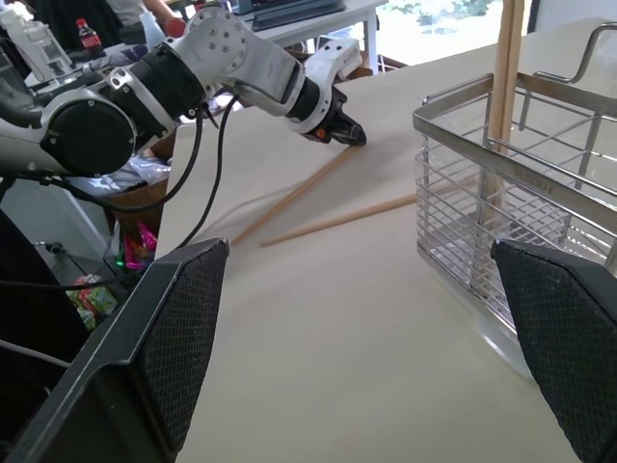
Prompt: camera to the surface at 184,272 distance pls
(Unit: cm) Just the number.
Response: 7.3

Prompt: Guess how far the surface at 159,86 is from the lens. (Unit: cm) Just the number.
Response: 32.6

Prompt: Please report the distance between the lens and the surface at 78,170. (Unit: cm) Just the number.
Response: 31.0

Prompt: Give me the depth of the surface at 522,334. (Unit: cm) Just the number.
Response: 8.8

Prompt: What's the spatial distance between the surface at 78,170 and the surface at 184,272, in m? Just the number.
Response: 0.293

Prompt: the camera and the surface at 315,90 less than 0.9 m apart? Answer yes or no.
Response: Yes.

